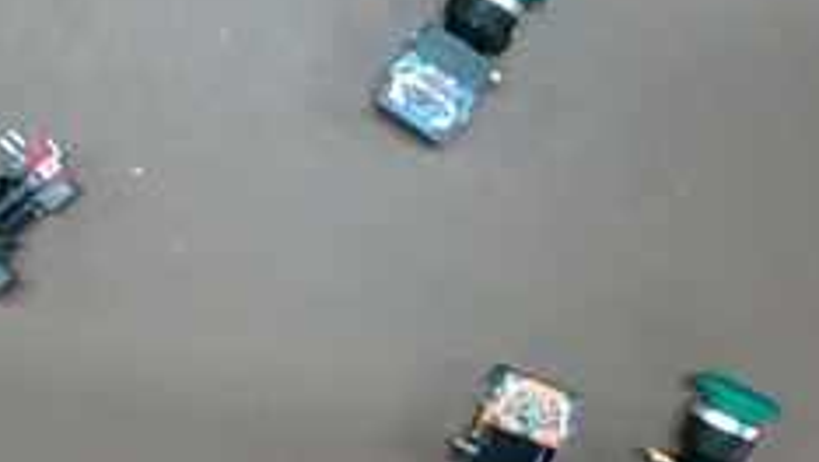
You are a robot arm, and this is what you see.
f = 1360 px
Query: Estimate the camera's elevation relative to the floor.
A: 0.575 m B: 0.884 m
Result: A: 0.575 m
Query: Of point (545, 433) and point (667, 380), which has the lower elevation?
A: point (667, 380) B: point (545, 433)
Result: A: point (667, 380)
